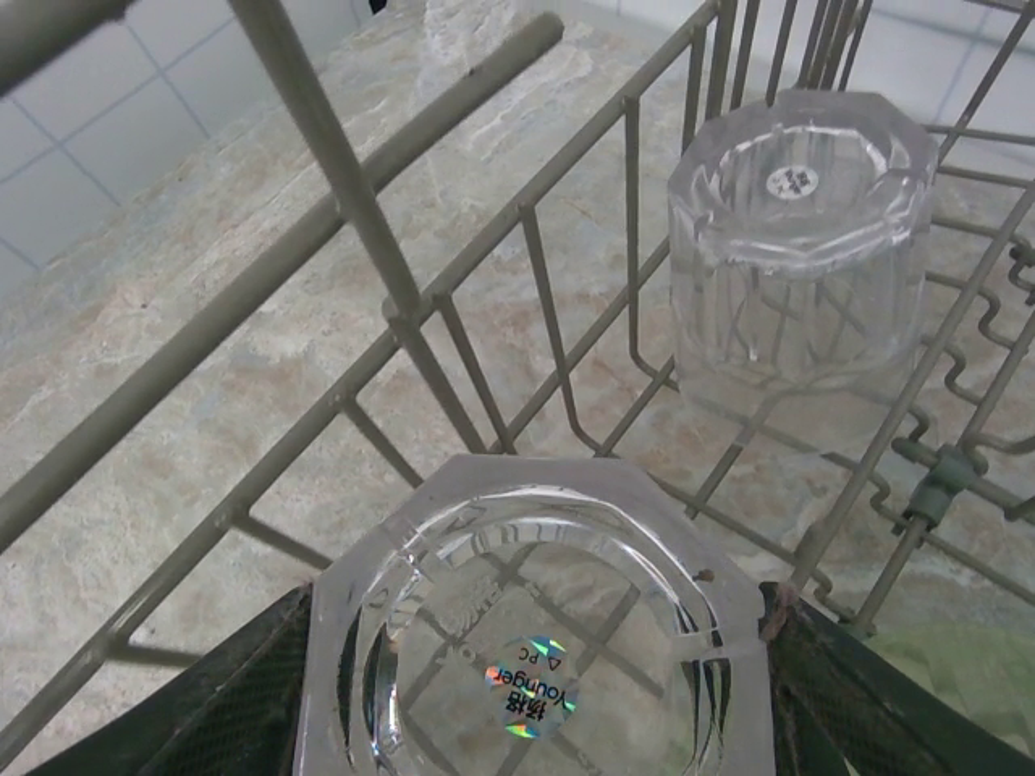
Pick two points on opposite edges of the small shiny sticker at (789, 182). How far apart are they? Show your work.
Physical size ≈ 1.3 cm
Edges: (767, 182), (817, 182)
Size in pixels = 817 − 767 = 50 px
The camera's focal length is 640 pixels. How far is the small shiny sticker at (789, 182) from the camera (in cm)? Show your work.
Depth = focal length × physical size / size in pixels = 640 × 1.3 / 50 = 16.6 cm
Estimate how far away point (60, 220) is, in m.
0.439
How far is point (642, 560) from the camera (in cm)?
9.7
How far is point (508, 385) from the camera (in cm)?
30.4
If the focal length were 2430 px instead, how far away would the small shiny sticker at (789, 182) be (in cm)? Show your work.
Depth = focal length × physical size / size in pixels = 2430 × 1.3 / 50 = 63.2 cm
